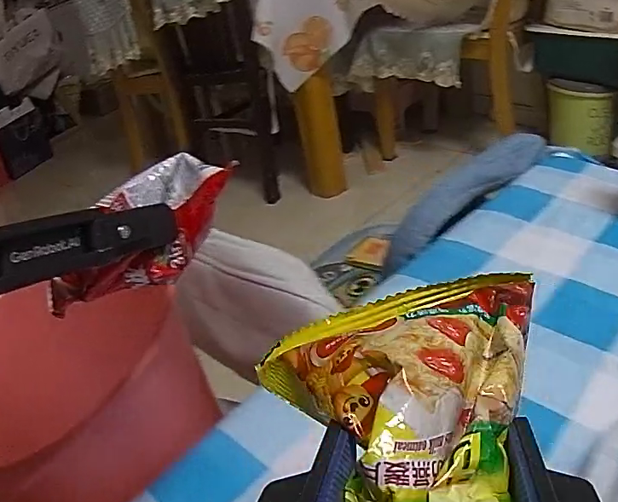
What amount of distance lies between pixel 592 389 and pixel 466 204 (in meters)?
0.24

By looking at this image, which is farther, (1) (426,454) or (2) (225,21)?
(2) (225,21)

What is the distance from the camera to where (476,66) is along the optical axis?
4.537 ft

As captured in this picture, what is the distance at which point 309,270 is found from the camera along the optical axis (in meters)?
0.39

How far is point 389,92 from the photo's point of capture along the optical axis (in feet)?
5.31

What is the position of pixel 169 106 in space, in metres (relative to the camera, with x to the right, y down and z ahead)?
(-0.480, -0.479, 1.669)

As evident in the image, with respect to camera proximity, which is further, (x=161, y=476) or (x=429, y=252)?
(x=429, y=252)

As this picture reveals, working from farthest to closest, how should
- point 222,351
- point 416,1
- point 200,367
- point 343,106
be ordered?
point 343,106 → point 416,1 → point 222,351 → point 200,367

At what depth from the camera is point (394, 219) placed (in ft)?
4.44

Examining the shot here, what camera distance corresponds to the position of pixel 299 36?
1.27 meters

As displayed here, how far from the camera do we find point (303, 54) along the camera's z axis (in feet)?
4.26

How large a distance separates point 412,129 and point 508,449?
1846 millimetres

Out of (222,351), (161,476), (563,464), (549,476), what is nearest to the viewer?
(549,476)

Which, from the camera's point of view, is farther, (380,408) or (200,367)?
(200,367)

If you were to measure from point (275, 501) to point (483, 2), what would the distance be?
146.7cm

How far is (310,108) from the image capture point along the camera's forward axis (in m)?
1.39

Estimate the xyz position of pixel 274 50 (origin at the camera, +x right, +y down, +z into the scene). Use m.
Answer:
(-0.105, -0.495, 1.247)

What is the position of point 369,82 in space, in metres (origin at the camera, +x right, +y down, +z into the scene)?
(0.166, -0.515, 1.541)

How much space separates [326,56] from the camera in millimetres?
1300

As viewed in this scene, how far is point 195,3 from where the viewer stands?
4.082 feet

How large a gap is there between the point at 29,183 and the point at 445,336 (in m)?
2.92

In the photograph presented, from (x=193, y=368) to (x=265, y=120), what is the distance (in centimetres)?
122.4
